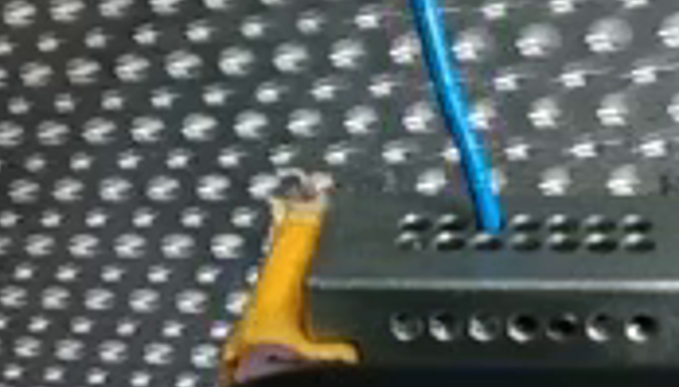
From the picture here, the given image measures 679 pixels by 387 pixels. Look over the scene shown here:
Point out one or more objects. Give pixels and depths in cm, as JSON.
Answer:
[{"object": "dark grey connector", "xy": [524, 232], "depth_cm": 12.0}]

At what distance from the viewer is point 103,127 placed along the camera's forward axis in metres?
0.404

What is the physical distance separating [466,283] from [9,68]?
0.327m

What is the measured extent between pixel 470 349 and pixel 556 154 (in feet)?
0.687

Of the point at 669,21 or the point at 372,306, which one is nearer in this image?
the point at 372,306

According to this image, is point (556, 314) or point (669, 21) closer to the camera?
point (556, 314)

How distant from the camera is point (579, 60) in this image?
0.308 metres

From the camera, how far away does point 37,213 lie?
43.0 centimetres

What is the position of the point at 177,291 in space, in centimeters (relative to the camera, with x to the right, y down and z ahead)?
(-5.4, 3.3, 41.0)

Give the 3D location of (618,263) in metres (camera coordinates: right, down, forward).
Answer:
(0.027, 0.007, 0.113)

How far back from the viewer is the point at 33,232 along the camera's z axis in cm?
43.5

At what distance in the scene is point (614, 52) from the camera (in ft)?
0.991

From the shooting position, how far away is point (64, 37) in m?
0.397

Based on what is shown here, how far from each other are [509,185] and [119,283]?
15.7 cm

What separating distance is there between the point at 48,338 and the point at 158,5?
144mm

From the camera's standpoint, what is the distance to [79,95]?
1.320 ft

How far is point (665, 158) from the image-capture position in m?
0.305

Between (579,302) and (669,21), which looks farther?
(669,21)
